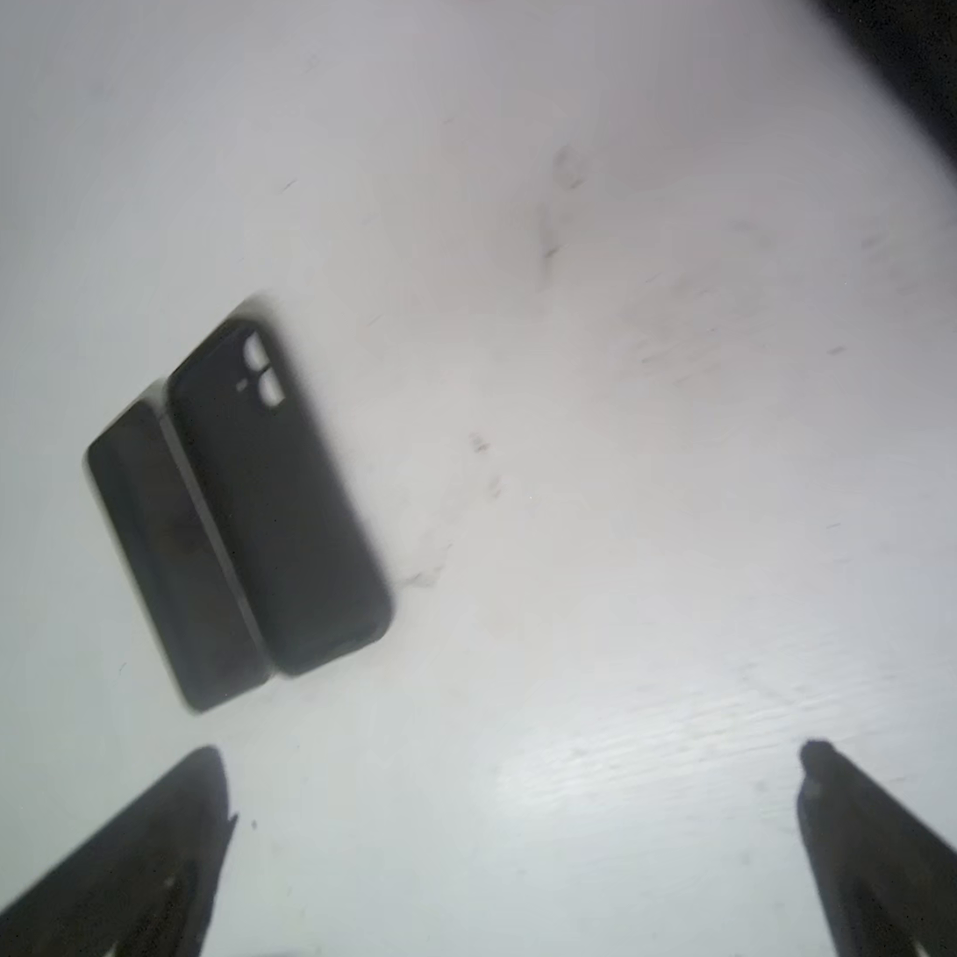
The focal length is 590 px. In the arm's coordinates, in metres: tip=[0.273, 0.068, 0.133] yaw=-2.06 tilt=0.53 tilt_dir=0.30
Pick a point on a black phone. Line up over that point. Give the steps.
Black phone: pixel (177, 562)
Where the gripper would land: (645, 561)
Error right in the image ≈ -0.234 m
Error up in the image ≈ -0.027 m
Image right, in the arm's axes = (cos(yaw), sin(yaw)) = (cos(-2.06), sin(-2.06)) = (-0.470, -0.883)
Image up, in the arm's axes = (-sin(yaw), cos(yaw)) = (0.883, -0.470)
Move = error right · image right + error up · image up = -0.234 · (-0.470, -0.883) + (-0.027) · (0.883, -0.470) = (0.086, 0.219) m
New position = tip + move = (0.273, 0.068) + (0.086, 0.219) = (0.359, 0.287) m
Distance to move = √(0.086² + 0.219²) = 0.235 m
Lined up to begin with (within 0.02 m)? 0.235 ≥ 0.02, so no
